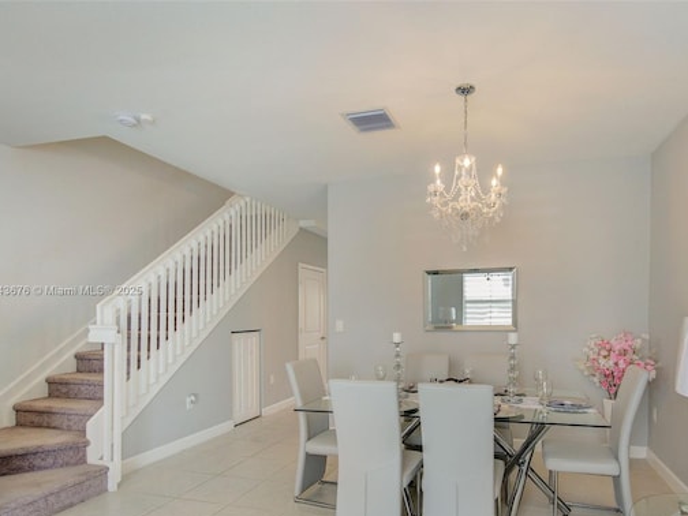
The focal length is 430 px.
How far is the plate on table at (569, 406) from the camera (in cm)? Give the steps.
Opposite edges: (545, 404), (592, 406)
Physical size ≈ 29.7 cm
Size in pixels = sqrt((592 - 545)^2 + (406 - 404)^2) = 47 px
Depth = focal length * physical size / size in pixels = 430 * 29.7 / 47 = 271.7 cm
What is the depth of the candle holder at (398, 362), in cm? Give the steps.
Opposite edges: (399, 340), (398, 390)
Physical size ≈ 37.8 cm
Size in pixels = sqrt((399 - 398)^2 + (390 - 340)^2) = 50 px
Depth = focal length * physical size / size in pixels = 430 * 37.8 / 50 = 325.1 cm
